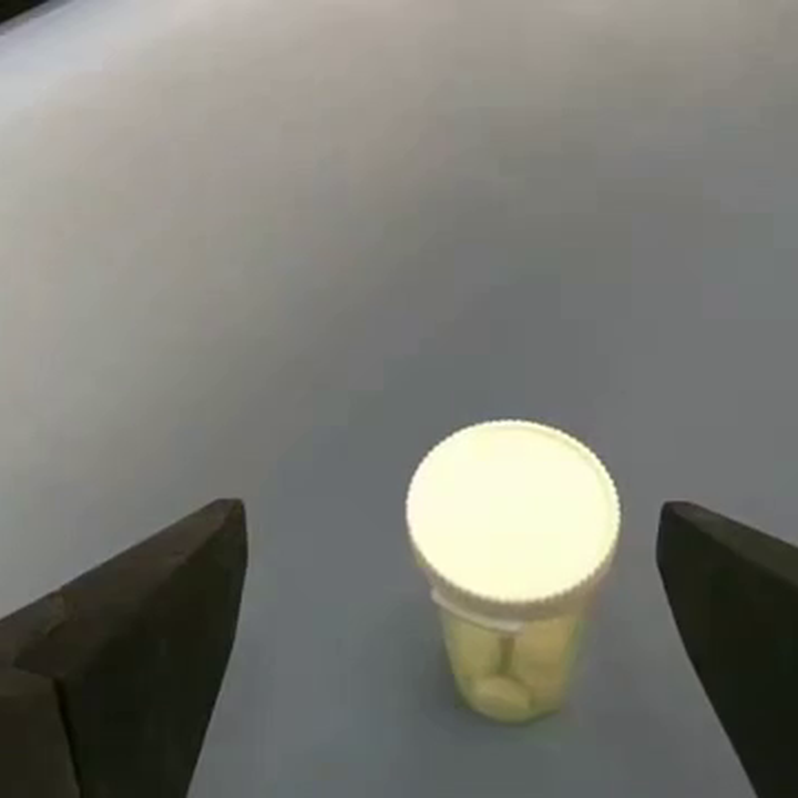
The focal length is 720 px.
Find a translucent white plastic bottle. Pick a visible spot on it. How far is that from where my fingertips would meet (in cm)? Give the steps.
Where the fingertips would meet: pixel (456, 531), depth ≈ 11.0 cm
Translucent white plastic bottle: pixel (513, 502), depth ≈ 9.3 cm
Ahead = object depth - fingertip depth = 9.3 - 11.0 = -1.7 cm
Right of the fingertips ≈ 0.6 cm
Down from the fingertips ≈ -0.7 cm
Distance = √(ahead² + right² + down²) = √((-1.7)² + 0.6² + (-0.7)²) = 1.9 cm
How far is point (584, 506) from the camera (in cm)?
9.2
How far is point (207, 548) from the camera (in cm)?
8.8
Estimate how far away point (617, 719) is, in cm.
13.0
